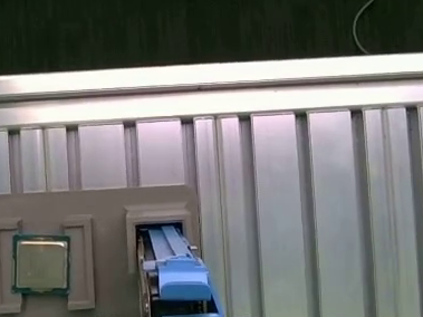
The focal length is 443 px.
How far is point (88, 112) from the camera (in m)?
0.302
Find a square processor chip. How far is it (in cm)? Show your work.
Pixel: (43, 264)
Endpoints: (41, 236), (41, 292)
Size in the image = 292 - 236 = 56 px
Actual size ≈ 3.6 cm
Depth = focal length × actual size / size in the image = 443 × 3.6 / 56 = 28.5 cm
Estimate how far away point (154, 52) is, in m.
1.125
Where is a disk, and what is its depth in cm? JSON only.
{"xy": [181, 316], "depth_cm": 14.4}
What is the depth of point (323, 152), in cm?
30.5
